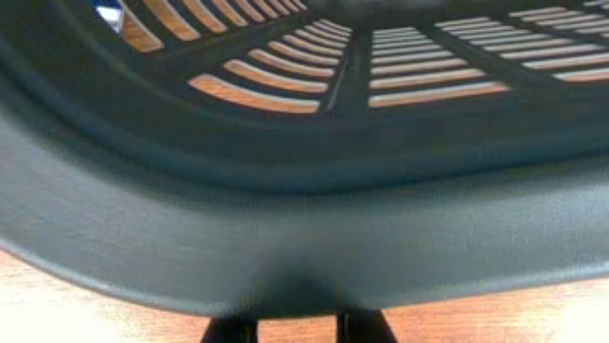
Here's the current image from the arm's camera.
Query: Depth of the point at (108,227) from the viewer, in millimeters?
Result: 78 mm from the camera.
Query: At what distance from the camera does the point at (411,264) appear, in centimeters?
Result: 7.8 cm, roughly.
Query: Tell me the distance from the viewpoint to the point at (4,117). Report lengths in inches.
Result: Approximately 3.0 in.
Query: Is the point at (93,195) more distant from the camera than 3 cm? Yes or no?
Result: Yes.
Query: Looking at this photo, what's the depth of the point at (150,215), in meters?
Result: Estimated at 0.078 m.
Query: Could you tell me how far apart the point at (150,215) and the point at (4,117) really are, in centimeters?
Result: I get 2.2 cm.
